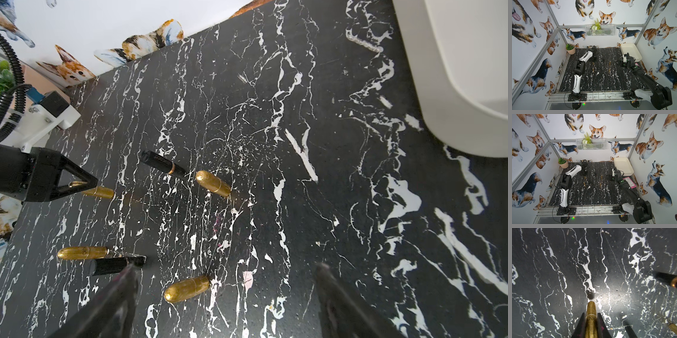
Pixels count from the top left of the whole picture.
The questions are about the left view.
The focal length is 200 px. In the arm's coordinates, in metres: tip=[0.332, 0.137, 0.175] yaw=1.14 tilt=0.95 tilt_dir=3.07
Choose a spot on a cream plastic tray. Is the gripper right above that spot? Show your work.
Cream plastic tray: pixel (445, 105)
Where the gripper would land: (291, 262)
Gap right in the picture: about 0.150 m
Gap up in the picture: about 0.117 m
Picture right, in the arm's axes = (cos(yaw), sin(yaw)) = (cos(1.14), sin(1.14)) = (0.418, 0.909)
Picture up, in the arm's axes = (-sin(yaw), cos(yaw)) = (-0.909, 0.418)
Move = gap right * picture right + gap up * picture up = 0.150 * (0.418, 0.909) + 0.117 * (-0.909, 0.418) = (-0.044, 0.185) m
New position = tip + move = (0.332, 0.137) + (-0.044, 0.185) = (0.288, 0.322) m
Length of the move = sqrt((-0.044)^2 + 0.185^2) = 0.190 m
Lined up (within 0.02 m)? 0.190 >= 0.02, so no
